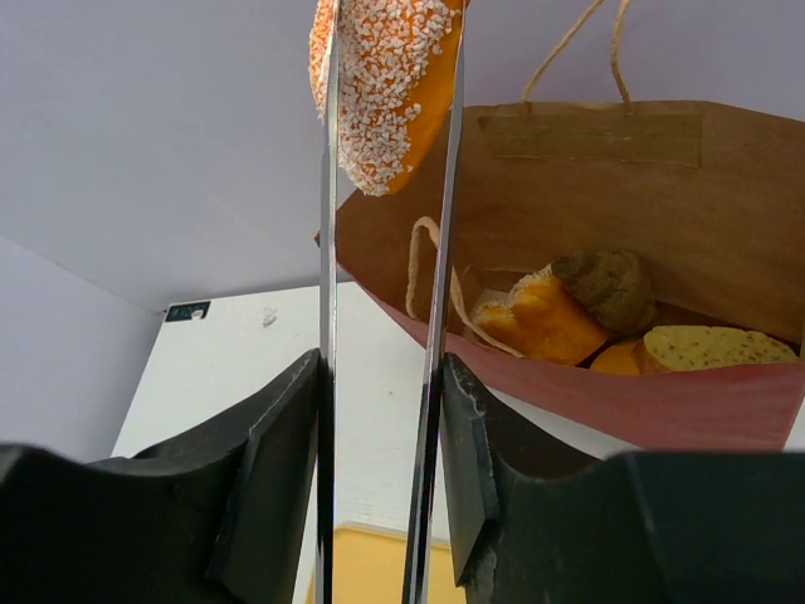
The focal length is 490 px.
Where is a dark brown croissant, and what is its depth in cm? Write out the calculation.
Position in the image: (606, 287)
Opposite edges: (581, 253), (649, 321)
Size in pixels = sqrt((649 - 581)**2 + (321 - 253)**2) = 96 px
Real size ~ 8.2 cm
Distance from the camera = focal length * real size / size in pixels = 490 * 8.2 / 96 = 41.9 cm
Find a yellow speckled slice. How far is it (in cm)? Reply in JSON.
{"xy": [710, 349], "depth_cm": 39.4}
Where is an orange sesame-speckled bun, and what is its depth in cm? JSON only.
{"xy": [385, 87], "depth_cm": 14.3}
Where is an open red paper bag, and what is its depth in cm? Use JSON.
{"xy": [653, 403], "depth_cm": 26.4}
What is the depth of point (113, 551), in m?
0.046
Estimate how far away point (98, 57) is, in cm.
43.5
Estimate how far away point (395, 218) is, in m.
0.426
